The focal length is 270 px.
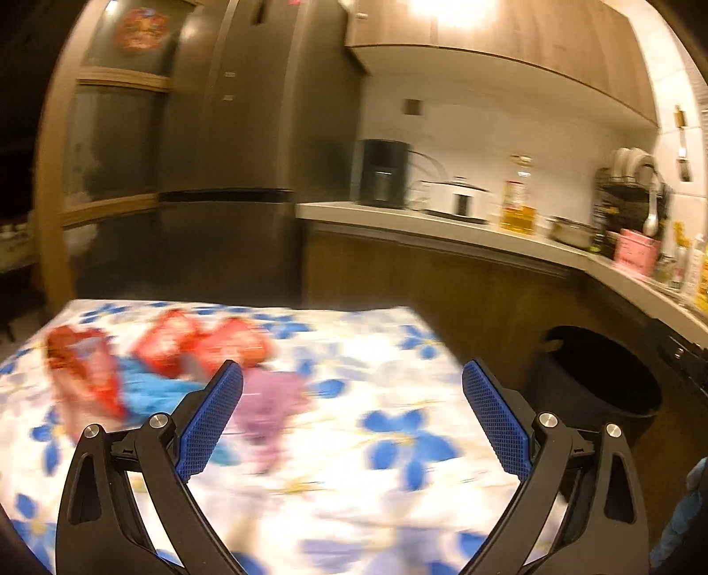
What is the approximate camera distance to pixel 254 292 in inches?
35.48

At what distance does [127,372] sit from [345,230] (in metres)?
0.757

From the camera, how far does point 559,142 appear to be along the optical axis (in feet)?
3.029

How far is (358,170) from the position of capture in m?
1.307

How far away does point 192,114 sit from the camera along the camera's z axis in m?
0.762

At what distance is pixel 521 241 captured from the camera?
0.688 metres

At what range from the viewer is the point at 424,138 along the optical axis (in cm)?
115.9

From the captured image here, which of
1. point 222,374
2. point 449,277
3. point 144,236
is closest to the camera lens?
point 222,374

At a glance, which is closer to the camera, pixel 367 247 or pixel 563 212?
pixel 367 247

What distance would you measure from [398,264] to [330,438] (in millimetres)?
686

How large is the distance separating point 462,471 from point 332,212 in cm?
79.1

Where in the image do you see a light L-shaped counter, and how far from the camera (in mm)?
(443,225), 756 mm

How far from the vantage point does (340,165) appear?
1130mm

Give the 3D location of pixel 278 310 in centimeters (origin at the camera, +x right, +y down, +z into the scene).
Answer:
(-13.3, 3.7, 47.9)

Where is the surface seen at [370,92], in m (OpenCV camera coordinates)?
(0.095, -1.026, 1.157)

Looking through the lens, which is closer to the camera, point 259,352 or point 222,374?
point 222,374

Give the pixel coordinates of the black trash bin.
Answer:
[575,407]

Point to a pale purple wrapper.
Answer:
(270, 403)

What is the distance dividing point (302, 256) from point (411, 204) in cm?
59.5

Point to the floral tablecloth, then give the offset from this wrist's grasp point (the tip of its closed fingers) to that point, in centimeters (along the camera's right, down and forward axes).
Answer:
(398,362), offset (6.5, 6.7, 24.0)

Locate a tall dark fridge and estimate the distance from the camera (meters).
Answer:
(230,177), 0.788 meters

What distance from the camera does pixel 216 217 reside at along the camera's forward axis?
85.6 cm
